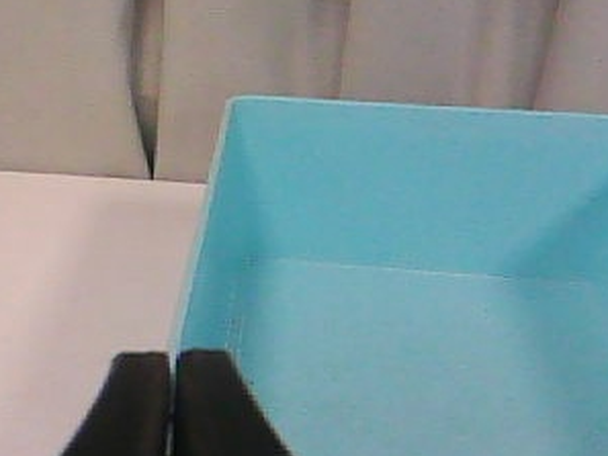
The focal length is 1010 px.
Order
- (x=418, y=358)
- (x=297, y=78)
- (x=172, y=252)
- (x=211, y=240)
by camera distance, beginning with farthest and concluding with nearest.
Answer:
(x=297, y=78)
(x=172, y=252)
(x=418, y=358)
(x=211, y=240)

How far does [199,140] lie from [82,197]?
87 mm

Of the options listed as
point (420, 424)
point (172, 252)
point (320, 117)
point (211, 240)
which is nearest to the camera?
point (211, 240)

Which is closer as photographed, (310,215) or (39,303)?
(39,303)

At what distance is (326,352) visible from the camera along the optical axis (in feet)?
1.698

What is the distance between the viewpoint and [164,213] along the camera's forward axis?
64.5cm

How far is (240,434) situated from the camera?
93mm

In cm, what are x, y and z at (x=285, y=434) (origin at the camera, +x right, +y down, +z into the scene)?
(-0.9, 9.2, 45.9)

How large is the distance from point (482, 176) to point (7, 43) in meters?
0.305

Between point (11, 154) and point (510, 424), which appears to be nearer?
point (510, 424)

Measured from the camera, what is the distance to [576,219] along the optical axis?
58.1 cm

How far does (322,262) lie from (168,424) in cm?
49.9

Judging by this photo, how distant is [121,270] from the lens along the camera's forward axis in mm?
579

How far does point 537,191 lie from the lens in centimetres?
57.3

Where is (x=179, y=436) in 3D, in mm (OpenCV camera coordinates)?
(-12, 20, 95)

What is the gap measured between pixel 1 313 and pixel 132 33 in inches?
8.25

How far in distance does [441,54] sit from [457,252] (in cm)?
12.7

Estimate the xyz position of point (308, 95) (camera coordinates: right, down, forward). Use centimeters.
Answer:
(0.3, -8.8, 67.2)

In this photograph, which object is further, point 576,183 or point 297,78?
point 297,78

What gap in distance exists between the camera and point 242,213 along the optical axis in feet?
1.862

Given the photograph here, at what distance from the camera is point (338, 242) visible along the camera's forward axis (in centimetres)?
59.0

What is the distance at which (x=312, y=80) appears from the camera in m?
0.667

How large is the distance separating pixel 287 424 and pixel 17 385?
5.14 inches
